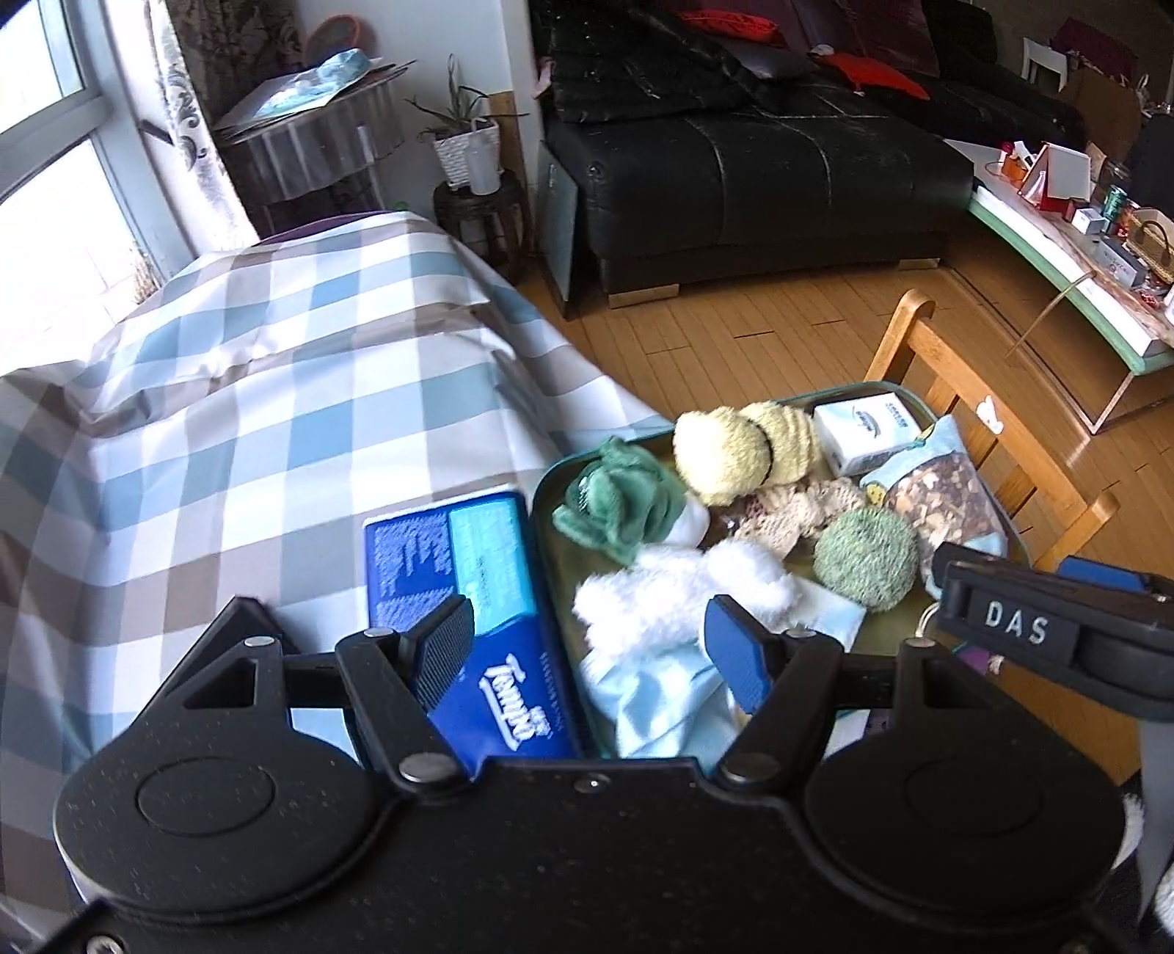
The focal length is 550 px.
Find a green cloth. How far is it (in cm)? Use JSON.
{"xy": [624, 507], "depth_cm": 27.5}
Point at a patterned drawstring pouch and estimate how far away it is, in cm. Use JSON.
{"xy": [940, 507], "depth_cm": 27.0}
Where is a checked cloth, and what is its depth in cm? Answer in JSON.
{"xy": [221, 412], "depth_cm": 42.6}
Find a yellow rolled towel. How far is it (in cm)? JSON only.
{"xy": [720, 456], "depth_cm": 29.0}
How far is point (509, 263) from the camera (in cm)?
114.6
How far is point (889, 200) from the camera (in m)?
0.94
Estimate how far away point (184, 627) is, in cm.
31.4
